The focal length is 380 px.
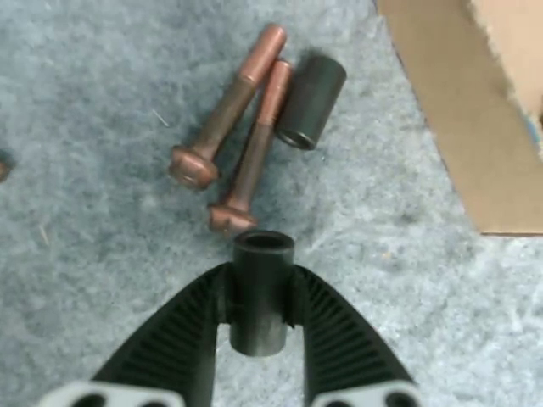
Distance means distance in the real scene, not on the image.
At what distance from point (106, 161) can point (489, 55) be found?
142 mm

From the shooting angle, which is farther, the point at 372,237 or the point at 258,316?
the point at 372,237

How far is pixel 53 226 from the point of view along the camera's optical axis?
13.8 centimetres

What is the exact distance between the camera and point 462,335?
6.75 inches

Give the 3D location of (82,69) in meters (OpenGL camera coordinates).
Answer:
(-0.076, 0.051, -0.145)

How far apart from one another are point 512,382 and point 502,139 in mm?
114

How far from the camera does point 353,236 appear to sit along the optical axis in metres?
0.164

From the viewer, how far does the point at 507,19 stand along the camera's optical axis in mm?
199

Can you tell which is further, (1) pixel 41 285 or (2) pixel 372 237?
(2) pixel 372 237

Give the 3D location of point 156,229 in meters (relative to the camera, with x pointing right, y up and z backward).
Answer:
(-0.048, -0.010, -0.146)

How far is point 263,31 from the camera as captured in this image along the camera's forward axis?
0.536ft

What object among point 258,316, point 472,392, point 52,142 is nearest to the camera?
point 258,316

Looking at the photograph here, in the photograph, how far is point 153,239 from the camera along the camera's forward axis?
0.478ft

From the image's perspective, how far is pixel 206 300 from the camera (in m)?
0.106

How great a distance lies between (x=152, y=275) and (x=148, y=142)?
0.051 metres

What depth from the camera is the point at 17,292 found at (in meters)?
0.133

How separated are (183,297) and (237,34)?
11.3 cm

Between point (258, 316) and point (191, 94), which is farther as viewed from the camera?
point (191, 94)

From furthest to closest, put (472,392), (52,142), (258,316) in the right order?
1. (472,392)
2. (52,142)
3. (258,316)

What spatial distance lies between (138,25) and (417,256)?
0.495 feet

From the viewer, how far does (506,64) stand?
0.421 feet

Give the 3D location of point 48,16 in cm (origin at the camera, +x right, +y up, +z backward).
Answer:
(-8.8, 7.1, -14.4)

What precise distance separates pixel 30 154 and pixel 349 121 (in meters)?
0.126
